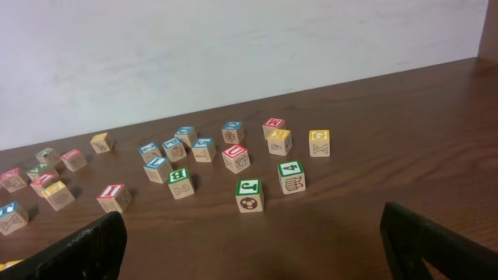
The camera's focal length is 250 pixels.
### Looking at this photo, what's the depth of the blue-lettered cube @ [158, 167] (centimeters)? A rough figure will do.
39 centimeters

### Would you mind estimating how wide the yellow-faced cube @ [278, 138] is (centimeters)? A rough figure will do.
4 centimeters

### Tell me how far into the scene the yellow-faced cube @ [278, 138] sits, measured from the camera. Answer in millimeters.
397 millimeters

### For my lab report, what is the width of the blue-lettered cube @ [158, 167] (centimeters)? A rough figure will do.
4 centimeters

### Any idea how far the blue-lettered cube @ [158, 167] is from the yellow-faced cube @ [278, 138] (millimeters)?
193 millimeters

